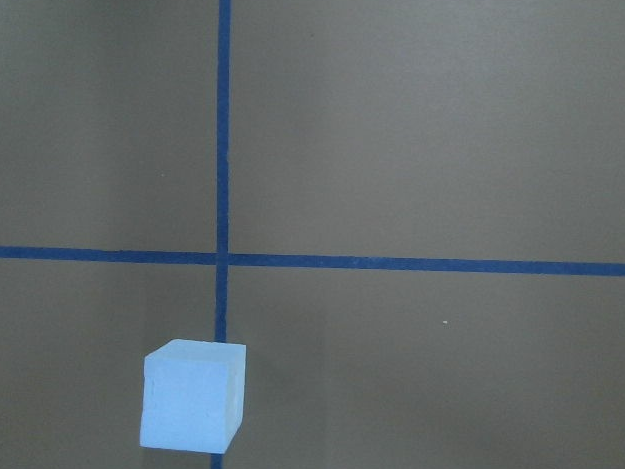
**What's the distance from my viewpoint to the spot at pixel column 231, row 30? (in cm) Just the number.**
39.4

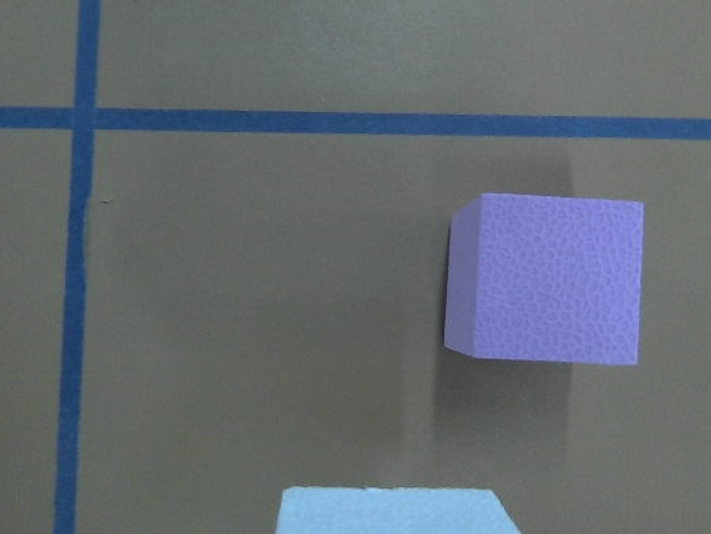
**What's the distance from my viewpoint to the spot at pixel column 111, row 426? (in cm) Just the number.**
27.5

